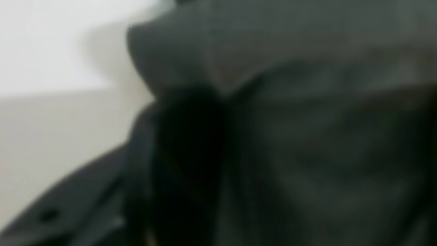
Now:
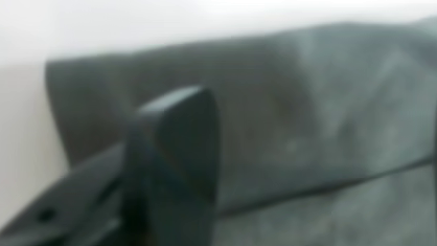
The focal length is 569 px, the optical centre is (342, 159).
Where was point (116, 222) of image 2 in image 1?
on the gripper
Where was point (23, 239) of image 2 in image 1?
on the gripper
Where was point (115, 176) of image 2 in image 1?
on the gripper
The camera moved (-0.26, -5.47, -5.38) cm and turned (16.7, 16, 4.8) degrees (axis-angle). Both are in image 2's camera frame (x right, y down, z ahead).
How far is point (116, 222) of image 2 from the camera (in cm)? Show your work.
Match in image 1: it moves with the camera, so can't triangulate
Depth by eye ≈ 8.2 cm
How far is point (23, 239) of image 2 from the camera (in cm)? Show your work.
Match in image 1: it moves with the camera, so can't triangulate
Depth by eye ≈ 7.2 cm
